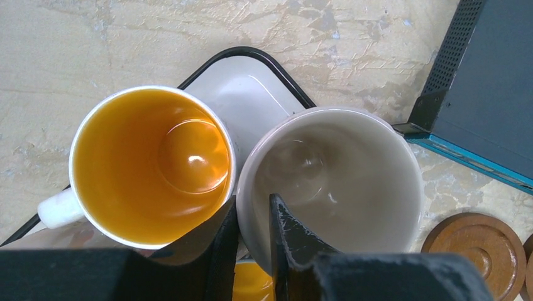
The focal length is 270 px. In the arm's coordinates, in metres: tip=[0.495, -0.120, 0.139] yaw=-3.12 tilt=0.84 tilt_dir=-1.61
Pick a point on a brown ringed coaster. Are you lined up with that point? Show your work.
Brown ringed coaster: pixel (471, 234)
Spot straight below the gripper: (253, 179)
Error right in the image ≈ 0.225 m
Error up in the image ≈ -0.057 m
Image right, in the arm's axes = (cos(yaw), sin(yaw)) = (cos(-3.12), sin(-3.12)) = (-1.000, -0.022)
Image up, in the arm's axes = (-sin(yaw), cos(yaw)) = (0.022, -1.000)
Move = error right * image right + error up * image up = 0.225 * (-1.000, -0.022) + (-0.057) * (0.022, -1.000) = (-0.226, 0.052) m
Target = tip + move = (0.495, -0.120) + (-0.226, 0.052) = (0.269, -0.068) m
Distance to move = sqrt((-0.226)^2 + 0.052^2) = 0.232 m
Lined up (within 0.02 m)? 0.232 >= 0.02, so no
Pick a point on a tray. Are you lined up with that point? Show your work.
Tray: pixel (241, 83)
Spot straight below the gripper: (253, 179)
Error right in the image ≈ -0.012 m
Error up in the image ≈ 0.093 m
Image right, in the arm's axes = (cos(yaw), sin(yaw)) = (cos(-3.12), sin(-3.12)) = (-1.000, -0.022)
Image up, in the arm's axes = (-sin(yaw), cos(yaw)) = (0.022, -1.000)
Move = error right * image right + error up * image up = -0.012 * (-1.000, -0.022) + 0.093 * (0.022, -1.000) = (0.014, -0.093) m
Target = tip + move = (0.495, -0.120) + (0.014, -0.093) = (0.509, -0.213) m
Distance to move = sqrt(0.014^2 + (-0.093)^2) = 0.094 m
Lined up (within 0.02 m)? 0.094 >= 0.02, so no
